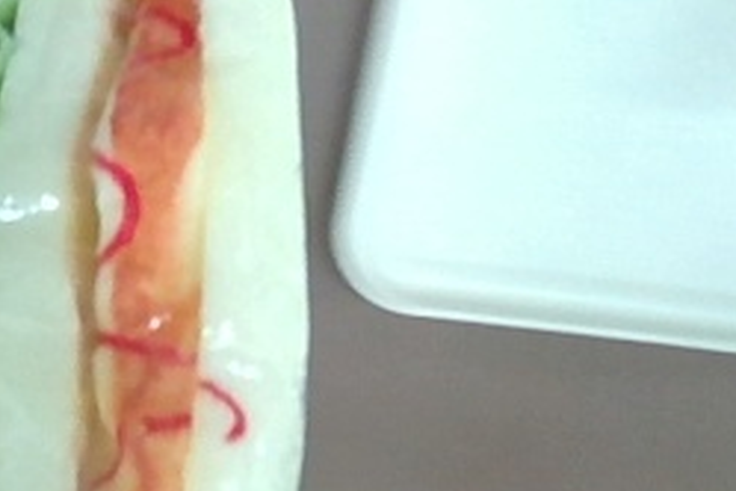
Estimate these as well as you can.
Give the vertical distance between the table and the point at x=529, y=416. ~0.000 m.
